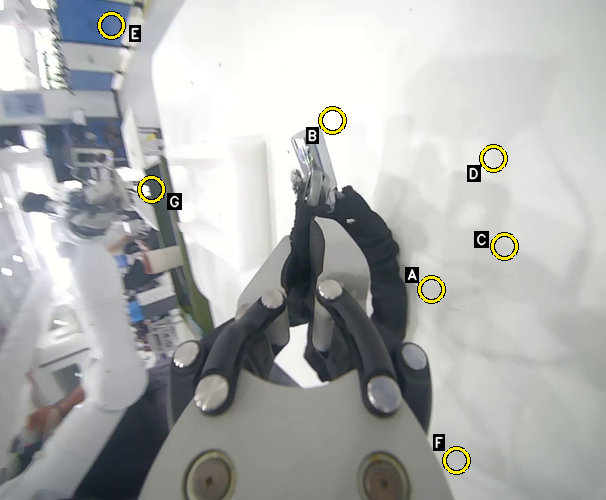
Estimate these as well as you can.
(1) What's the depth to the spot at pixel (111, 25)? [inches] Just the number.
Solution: 103.8
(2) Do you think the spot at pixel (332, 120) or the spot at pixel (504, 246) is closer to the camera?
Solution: spot at pixel (504, 246)
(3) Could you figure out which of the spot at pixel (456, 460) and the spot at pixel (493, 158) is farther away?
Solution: spot at pixel (456, 460)
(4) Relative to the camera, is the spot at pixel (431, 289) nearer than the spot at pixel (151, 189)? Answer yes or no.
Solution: Yes
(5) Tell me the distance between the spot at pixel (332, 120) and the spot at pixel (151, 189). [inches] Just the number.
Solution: 37.0
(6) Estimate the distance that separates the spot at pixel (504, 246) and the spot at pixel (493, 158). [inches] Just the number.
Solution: 2.0
